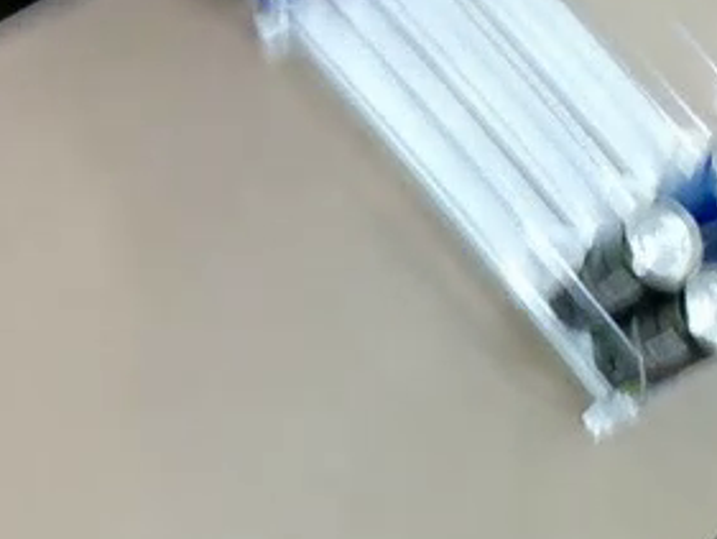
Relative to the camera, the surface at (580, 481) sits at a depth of 59.0 cm.
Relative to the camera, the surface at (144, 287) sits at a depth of 56.4 cm.
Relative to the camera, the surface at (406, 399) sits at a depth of 58.0 cm.
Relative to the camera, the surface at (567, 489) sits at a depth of 58.6 cm.
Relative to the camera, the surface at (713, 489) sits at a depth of 61.4 cm.
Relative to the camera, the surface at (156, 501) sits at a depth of 51.9 cm.
